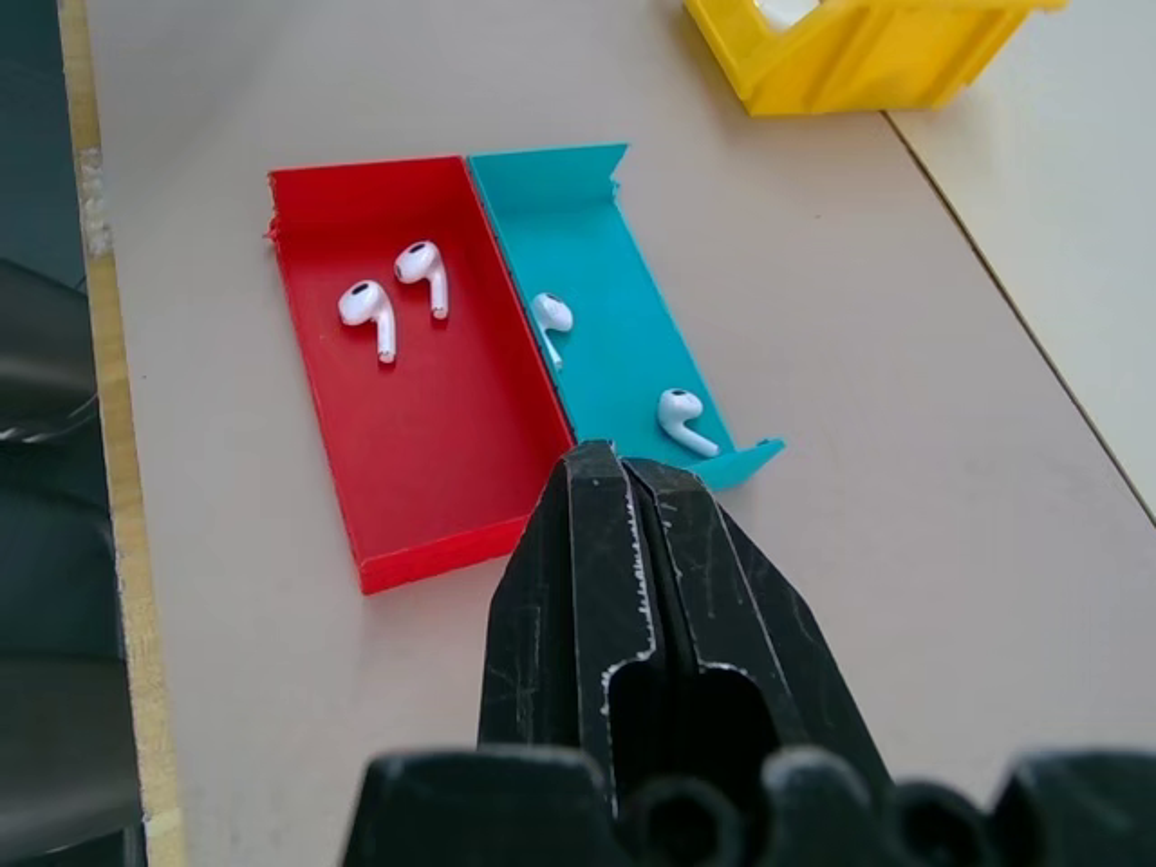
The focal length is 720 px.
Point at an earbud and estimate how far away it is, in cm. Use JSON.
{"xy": [680, 407], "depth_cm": 27.7}
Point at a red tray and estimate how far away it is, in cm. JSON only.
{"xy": [447, 438], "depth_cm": 25.5}
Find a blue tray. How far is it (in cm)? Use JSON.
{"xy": [555, 217], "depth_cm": 31.7}
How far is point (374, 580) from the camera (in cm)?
22.0
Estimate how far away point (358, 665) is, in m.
0.217
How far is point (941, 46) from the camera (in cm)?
37.6
